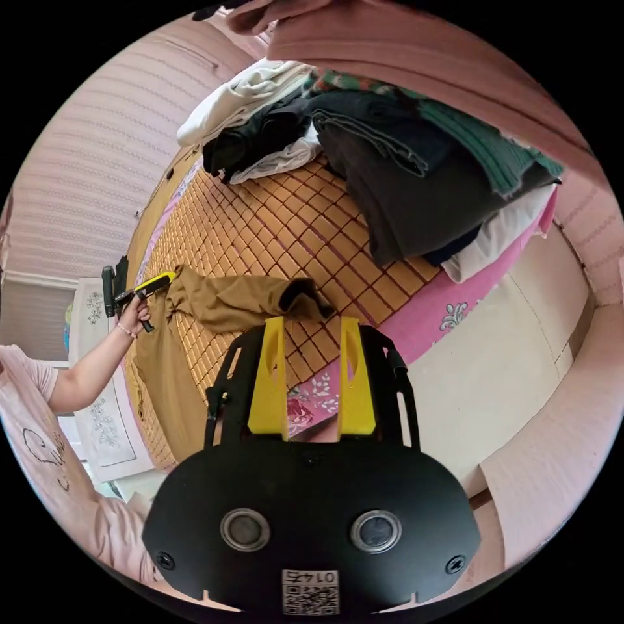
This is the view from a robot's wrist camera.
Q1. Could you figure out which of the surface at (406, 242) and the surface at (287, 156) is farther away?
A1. Of the surface at (406, 242) and the surface at (287, 156), the one with the larger depth is the surface at (287, 156).

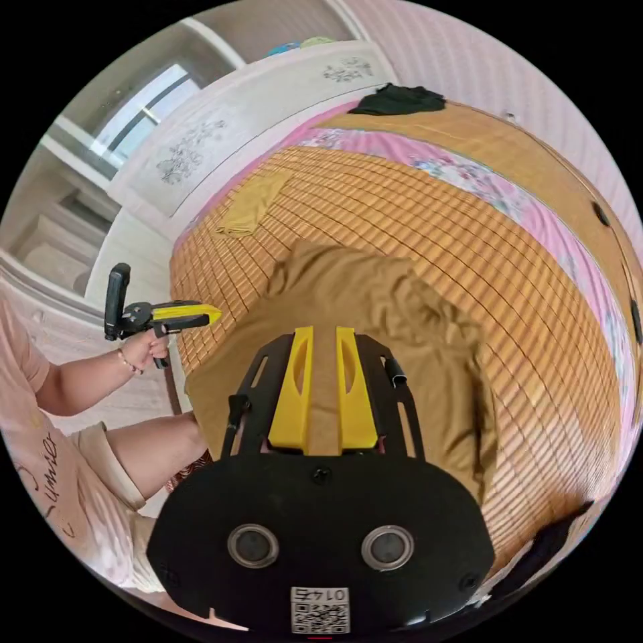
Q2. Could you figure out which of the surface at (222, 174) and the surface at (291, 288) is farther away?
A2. Of the surface at (222, 174) and the surface at (291, 288), the one with the larger depth is the surface at (222, 174).

